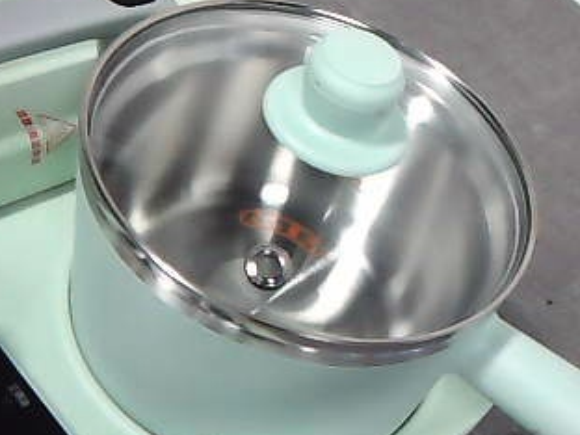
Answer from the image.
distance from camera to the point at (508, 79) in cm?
The point at (508, 79) appears at a camera distance of 61.7 cm.
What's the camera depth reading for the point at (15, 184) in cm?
The z-distance from the camera to the point at (15, 184) is 34.4 cm.
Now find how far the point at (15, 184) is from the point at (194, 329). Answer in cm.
Going straight from the point at (194, 329) to the point at (15, 184) covers 13.1 cm.
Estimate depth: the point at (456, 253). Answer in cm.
In this image, the depth of the point at (456, 253) is roughly 30.3 cm.
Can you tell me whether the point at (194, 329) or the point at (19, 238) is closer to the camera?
Depth-wise, of the point at (194, 329) and the point at (19, 238), the nearer is the point at (194, 329).
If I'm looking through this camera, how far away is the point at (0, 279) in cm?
In camera coordinates, the point at (0, 279) has a depth of 32.9 cm.
